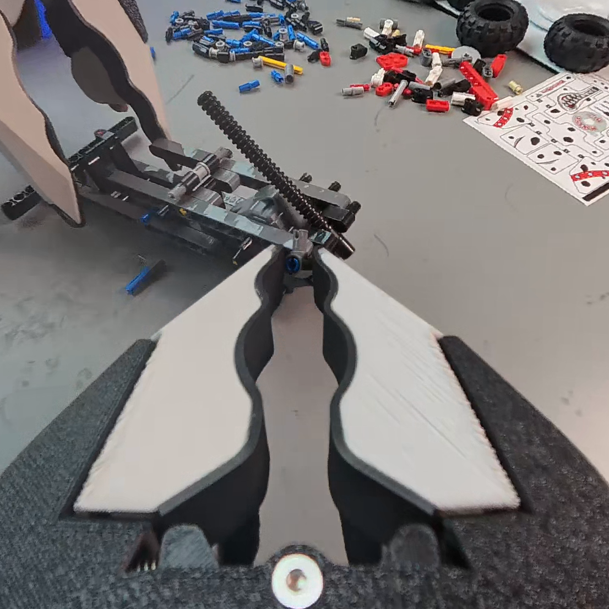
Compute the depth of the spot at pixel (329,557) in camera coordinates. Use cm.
Roughly 16.9 cm.
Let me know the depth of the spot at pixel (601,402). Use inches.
The camera is 8.1 in from the spot at pixel (601,402).
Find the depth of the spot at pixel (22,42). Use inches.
Approximately 9.4 in.
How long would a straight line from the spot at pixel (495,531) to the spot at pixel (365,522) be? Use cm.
About 2.2 cm.
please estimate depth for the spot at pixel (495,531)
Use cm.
Estimated at 6.2 cm.
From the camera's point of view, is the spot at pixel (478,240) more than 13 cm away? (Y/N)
Y
